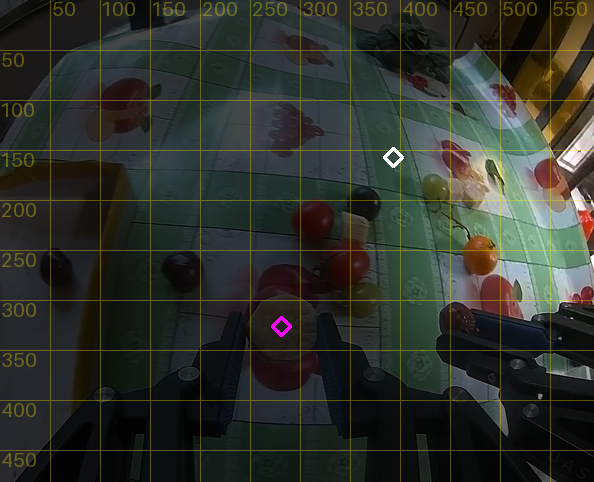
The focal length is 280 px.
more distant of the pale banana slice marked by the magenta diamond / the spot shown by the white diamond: The spot shown by the white diamond
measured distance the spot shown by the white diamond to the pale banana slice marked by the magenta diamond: 23.8 cm
